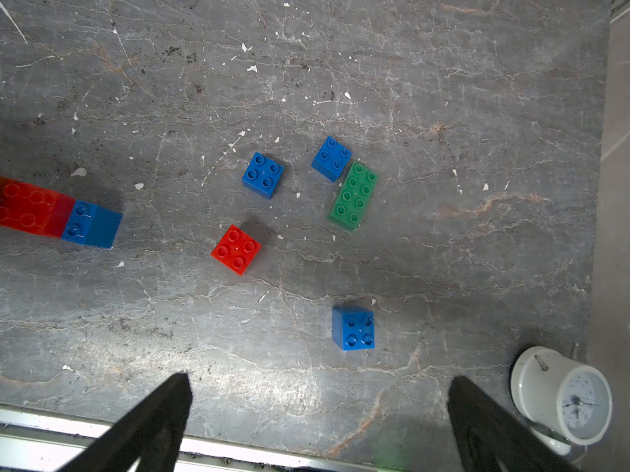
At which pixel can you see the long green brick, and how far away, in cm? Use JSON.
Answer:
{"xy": [353, 195], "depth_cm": 28.4}

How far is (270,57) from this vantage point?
30.5 centimetres

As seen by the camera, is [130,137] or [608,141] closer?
[130,137]

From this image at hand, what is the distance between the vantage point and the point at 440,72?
1.132 ft

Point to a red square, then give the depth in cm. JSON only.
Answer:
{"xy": [236, 249], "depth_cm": 23.8}

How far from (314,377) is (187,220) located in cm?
19.7

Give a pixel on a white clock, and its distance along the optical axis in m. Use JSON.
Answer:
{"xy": [565, 401], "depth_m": 0.266}

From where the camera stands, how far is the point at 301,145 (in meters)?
0.30

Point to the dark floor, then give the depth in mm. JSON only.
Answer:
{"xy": [450, 122], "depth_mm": 339}

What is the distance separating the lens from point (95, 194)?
25.7 centimetres

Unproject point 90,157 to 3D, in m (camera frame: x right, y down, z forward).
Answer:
(-0.214, -0.070, 0.260)

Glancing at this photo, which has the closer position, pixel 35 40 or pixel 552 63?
pixel 35 40

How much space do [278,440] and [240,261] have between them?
17.0 centimetres

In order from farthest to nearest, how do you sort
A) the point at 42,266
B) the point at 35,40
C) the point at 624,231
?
the point at 624,231
the point at 35,40
the point at 42,266

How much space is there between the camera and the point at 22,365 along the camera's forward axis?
9.16 inches

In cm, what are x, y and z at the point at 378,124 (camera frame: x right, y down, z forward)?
(7.8, -12.7, 32.0)

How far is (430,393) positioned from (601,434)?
6.77 inches

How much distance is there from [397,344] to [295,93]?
29.0 centimetres

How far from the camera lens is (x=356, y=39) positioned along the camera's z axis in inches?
12.90

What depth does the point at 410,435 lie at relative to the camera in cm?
28.3

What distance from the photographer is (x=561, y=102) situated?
0.38m
